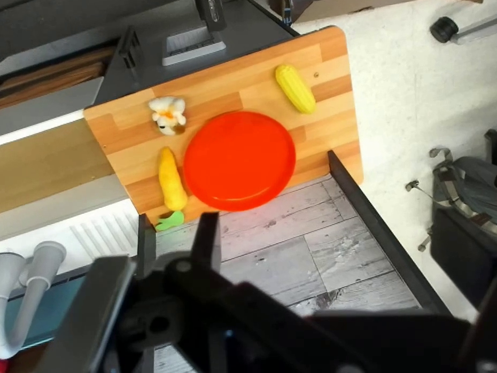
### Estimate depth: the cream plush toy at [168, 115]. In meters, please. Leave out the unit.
0.55

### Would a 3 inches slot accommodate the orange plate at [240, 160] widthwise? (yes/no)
No

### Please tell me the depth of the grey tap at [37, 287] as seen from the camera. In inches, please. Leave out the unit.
24

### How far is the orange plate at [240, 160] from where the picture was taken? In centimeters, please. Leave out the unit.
63

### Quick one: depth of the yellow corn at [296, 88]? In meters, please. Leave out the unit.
0.58

